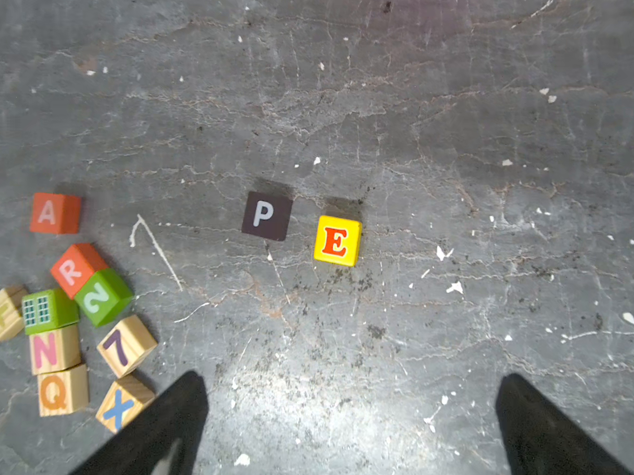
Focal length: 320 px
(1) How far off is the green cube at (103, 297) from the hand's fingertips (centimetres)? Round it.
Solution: 25 centimeters
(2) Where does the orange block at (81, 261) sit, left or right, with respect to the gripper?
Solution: left
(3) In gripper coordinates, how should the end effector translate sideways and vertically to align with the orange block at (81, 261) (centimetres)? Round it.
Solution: 22 centimeters left, 6 centimeters down
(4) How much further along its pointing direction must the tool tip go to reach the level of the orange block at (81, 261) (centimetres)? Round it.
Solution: 14 centimeters
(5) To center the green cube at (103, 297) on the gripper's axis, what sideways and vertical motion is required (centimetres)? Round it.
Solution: 19 centimeters left, 8 centimeters down
